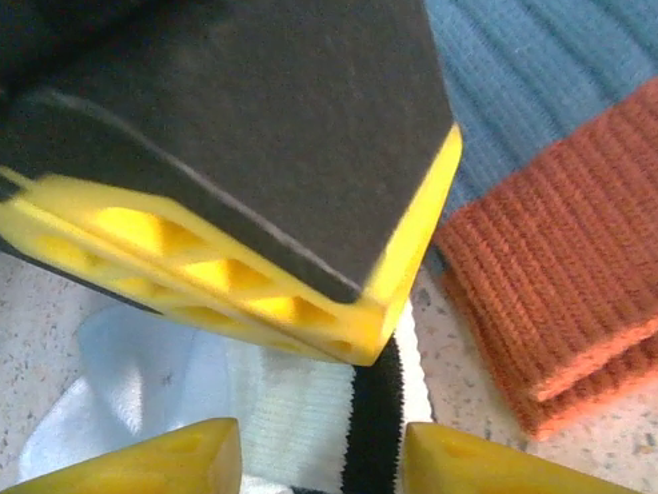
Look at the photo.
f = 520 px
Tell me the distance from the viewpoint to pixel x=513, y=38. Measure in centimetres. 11.9
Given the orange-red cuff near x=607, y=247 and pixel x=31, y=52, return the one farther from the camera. orange-red cuff near x=607, y=247
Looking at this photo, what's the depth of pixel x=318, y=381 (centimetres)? 11.0
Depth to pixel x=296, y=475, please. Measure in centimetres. 10.9
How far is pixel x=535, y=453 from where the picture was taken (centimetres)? 10.6
